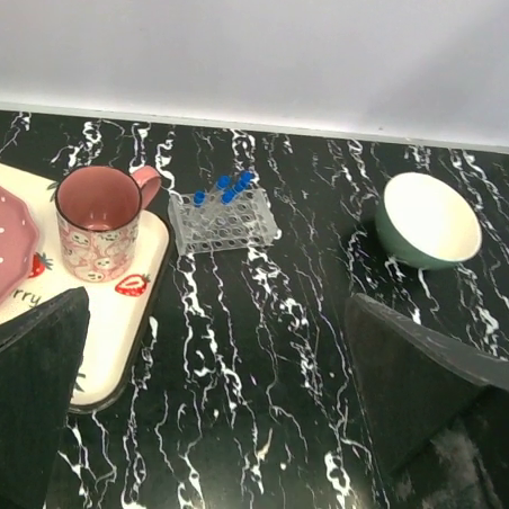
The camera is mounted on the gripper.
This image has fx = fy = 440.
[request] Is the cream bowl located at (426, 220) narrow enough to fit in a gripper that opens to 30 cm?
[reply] yes
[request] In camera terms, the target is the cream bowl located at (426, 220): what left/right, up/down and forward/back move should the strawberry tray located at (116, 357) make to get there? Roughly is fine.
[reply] right by 43 cm, up by 16 cm, forward by 20 cm
